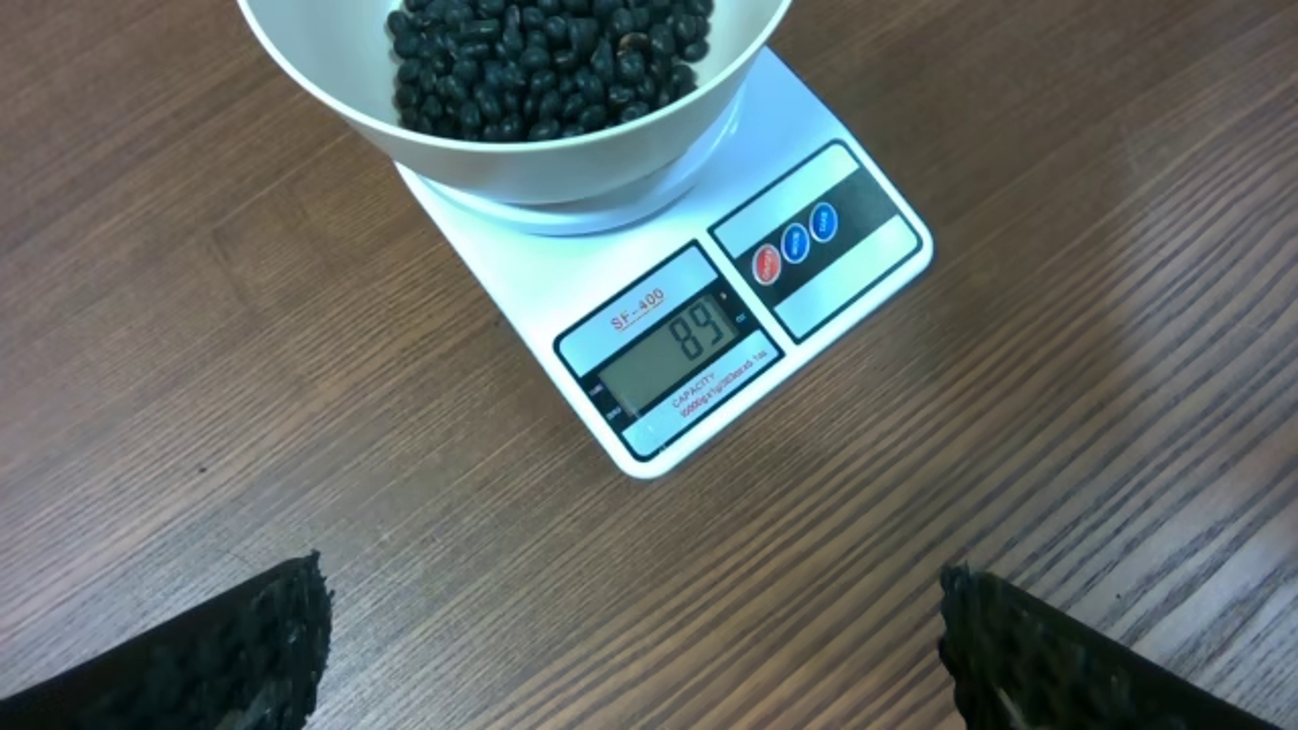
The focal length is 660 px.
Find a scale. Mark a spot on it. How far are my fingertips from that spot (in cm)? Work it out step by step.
Where the fingertips would meet: at (644, 600), depth: about 9.5 cm
Scale: at (678, 284), depth: about 24.5 cm
Ahead = object depth - fingertip depth = 24.5 - 9.5 = 15.0 cm
Right of the fingertips: about 1.1 cm
Down from the fingertips: about -6.4 cm
Straight-line distance = sqrt(ahead^2 + right^2 + down^2) = sqrt(15.0^2 + 1.1^2 + (-6.4)^2) = 16.3 cm
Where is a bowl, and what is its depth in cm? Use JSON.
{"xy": [327, 41], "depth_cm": 21.3}
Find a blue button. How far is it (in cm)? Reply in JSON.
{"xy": [822, 215], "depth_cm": 25.4}
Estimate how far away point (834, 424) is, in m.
0.26
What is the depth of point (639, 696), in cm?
23.1
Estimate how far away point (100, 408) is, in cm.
25.2
